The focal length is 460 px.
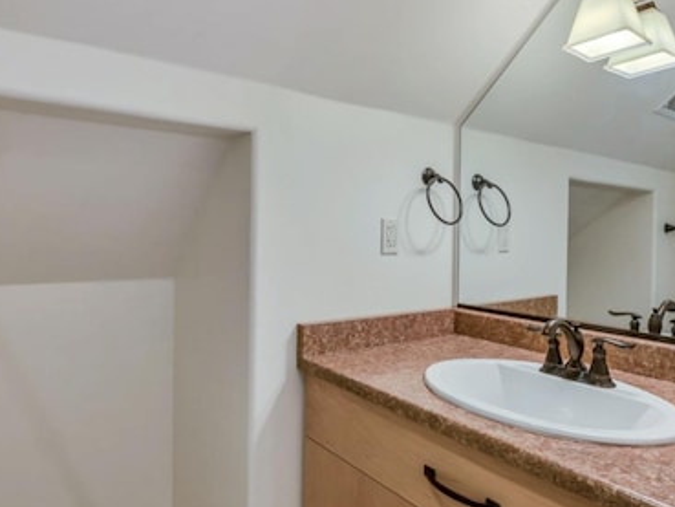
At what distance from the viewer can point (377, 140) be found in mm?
1469

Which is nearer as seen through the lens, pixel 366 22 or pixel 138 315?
pixel 366 22

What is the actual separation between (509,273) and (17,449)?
70.9 inches

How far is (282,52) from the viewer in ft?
3.93

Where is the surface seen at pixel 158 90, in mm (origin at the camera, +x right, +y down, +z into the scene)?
(-442, -399, 1102)

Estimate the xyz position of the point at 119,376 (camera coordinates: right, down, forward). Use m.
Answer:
(-0.82, 0.46, 1.68)

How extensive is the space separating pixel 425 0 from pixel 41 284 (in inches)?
58.6

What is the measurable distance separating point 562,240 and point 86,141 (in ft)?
4.82

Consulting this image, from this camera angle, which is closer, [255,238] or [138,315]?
[255,238]

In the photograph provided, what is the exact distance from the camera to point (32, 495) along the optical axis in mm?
1519

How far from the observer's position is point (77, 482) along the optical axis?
1.60 meters

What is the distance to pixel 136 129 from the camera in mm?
1205

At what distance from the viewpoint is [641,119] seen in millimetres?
1389

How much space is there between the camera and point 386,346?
147 centimetres

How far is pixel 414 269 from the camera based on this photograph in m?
1.58

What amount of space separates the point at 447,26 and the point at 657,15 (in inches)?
20.6

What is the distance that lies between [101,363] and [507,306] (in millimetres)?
1470

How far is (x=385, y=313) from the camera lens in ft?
4.96

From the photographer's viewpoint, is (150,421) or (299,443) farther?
(150,421)

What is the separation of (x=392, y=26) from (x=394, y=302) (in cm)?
83

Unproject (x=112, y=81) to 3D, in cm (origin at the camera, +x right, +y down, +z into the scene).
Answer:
(-53, -40, 105)
